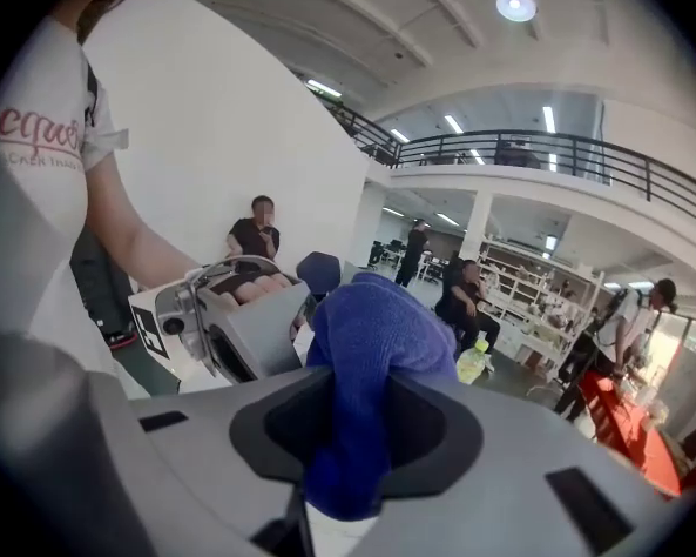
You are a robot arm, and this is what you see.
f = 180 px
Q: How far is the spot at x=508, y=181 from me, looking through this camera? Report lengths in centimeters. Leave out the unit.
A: 189.0
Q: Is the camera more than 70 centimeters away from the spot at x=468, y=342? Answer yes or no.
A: Yes
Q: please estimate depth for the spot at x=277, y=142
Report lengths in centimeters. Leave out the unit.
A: 140.5
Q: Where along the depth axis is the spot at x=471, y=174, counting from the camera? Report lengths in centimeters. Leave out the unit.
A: 234.5
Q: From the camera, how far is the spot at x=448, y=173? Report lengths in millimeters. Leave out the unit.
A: 2670
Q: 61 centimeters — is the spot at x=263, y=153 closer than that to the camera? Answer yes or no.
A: No
